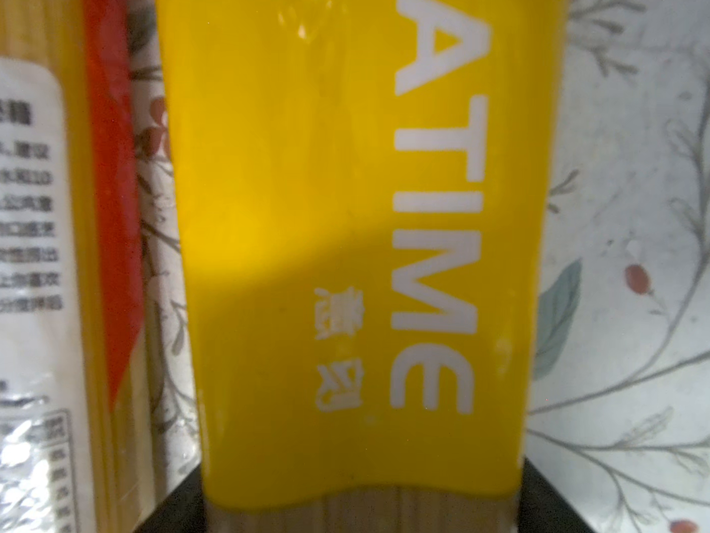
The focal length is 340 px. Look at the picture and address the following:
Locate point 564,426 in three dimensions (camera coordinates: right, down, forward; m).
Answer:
(0.058, 0.042, 0.092)

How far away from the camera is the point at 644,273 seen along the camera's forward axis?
0.279ft

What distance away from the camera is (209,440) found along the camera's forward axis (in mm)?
63

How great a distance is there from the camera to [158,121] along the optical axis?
86 mm

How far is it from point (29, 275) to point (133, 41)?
0.184 ft

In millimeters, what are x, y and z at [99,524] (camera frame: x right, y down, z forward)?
(-59, 56, 81)

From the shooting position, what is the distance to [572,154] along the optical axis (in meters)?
0.082

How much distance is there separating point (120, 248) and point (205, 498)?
54mm

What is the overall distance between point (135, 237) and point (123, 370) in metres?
0.030

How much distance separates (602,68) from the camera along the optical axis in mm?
79

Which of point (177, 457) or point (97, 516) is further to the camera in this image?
point (177, 457)

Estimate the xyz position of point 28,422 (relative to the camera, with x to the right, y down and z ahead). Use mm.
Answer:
(-67, 30, 72)

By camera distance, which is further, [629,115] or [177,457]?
[177,457]

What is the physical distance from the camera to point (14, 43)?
0.203 ft

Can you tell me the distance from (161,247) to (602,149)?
11.5 cm

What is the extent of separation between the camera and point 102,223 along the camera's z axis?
0.075m

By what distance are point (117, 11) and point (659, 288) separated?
0.145m

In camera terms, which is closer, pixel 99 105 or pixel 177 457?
pixel 99 105

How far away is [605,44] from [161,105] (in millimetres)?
109

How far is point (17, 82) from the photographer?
63 mm

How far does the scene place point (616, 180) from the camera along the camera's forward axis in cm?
8.2
